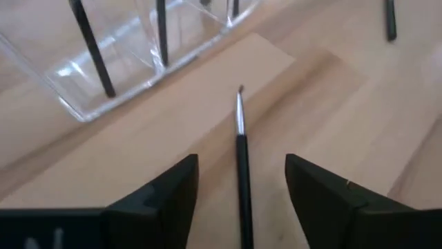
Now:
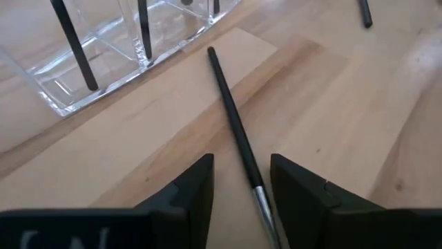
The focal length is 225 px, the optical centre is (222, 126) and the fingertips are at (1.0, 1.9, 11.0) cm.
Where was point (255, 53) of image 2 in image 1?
[272, 63]
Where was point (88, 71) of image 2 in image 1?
[106, 76]
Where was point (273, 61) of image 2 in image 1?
[289, 73]
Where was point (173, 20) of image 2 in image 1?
[191, 22]
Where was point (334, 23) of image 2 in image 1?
[357, 33]
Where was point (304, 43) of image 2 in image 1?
[323, 55]
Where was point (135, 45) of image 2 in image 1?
[151, 49]
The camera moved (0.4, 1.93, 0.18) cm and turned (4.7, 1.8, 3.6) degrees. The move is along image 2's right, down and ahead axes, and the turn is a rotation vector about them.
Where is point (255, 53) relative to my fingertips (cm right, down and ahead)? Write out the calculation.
In image 1: (272, 63)
Lens distortion: small
With the camera's turn undone = (272, 63) rotated by (-4.7, -1.8, -3.6) degrees = (260, 80)
Disparity in y = 80 − 53 = 27 px
Pixels from centre = 80 − 126 = -46 px
Depth = (focal length × move down − pixels from centre × move ahead) ÷ disparity = (225 × 1.93 − (-46) × 0.18) ÷ 27 = (434.25 − (-8.28)) ÷ 27 = 442.53 ÷ 27 = 16.4 cm
Right of the camera = (x − centre x) × depth ÷ focal length = (255 − 222) × 16.4 ÷ 225 = 2.4 cm
Down from the camera = (y − centre y) × depth ÷ focal length = (53 − 126) × 16.4 ÷ 225 = -5.3 cm
From the fingertips = (right, down, depth) − fingertips = (2.4, -5.3, 16.4) − (1.0, 1.9, 11.0) = (1.4, -7.2, 5.4) cm
Between the fingers? no
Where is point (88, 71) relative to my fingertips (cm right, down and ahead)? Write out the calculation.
In image 1: (106, 76)
Lens distortion: small
With the camera's turn undone = (106, 76) rotated by (-4.7, -1.8, -3.6) degrees = (96, 102)
Disparity in y = 102 − 71 = 31 px
Pixels from centre = 102 − 126 = -24 px
Depth = (focal length × move down − pixels from centre × move ahead) ÷ disparity = (225 × 1.93 − (-24) × 0.18) ÷ 31 = (434.25 − (-4.32)) ÷ 31 = 438.57 ÷ 31 = 14.1 cm
Right of the camera = (x − centre x) × depth ÷ focal length = (88 − 222) × 14.1 ÷ 225 = -8.4 cm
Down from the camera = (y − centre y) × depth ÷ focal length = (71 − 126) × 14.1 ÷ 225 = -3.4 cm
From the fingertips = (right, down, depth) − fingertips = (-8.4, -3.4, 14.1) − (1.0, 1.9, 11.0) = (-9.4, -5.3, 3.1) cm
Between the fingers? no
